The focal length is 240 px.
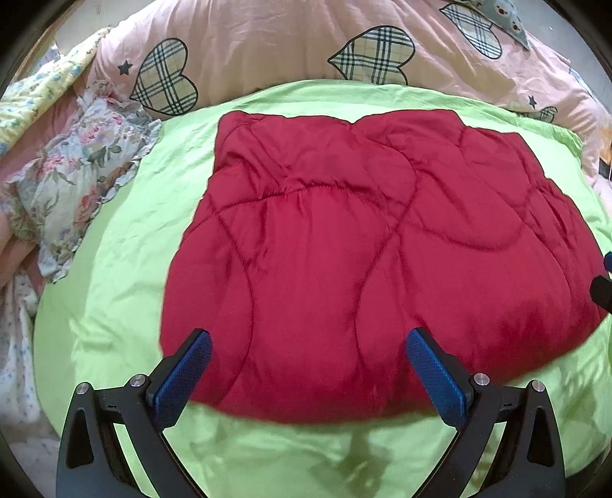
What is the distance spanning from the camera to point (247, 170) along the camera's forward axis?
0.705 ft

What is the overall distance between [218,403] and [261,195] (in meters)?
0.177

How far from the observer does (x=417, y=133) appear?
216 mm

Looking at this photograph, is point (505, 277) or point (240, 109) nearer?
point (505, 277)

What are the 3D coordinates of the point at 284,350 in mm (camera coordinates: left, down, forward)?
(15, 58, 139)

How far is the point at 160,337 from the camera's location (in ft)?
0.511

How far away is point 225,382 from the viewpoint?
0.139m

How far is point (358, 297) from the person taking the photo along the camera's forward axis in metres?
0.149

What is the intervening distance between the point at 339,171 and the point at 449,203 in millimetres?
100

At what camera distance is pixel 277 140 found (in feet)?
0.744

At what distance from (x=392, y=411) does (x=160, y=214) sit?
0.424m

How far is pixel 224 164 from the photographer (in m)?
0.232

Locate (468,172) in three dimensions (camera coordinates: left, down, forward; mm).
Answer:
(-156, -82, 183)

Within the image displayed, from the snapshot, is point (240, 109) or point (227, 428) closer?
point (227, 428)

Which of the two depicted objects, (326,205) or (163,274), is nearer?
(326,205)

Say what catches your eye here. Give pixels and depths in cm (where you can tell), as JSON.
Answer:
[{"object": "red quilted garment", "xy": [344, 249], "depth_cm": 16.6}, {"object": "floral cloth", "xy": [77, 172]}, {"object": "green sheet", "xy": [126, 276], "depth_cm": 29.6}]

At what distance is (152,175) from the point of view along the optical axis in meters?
0.417

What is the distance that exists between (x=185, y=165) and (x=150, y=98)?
29.5 cm
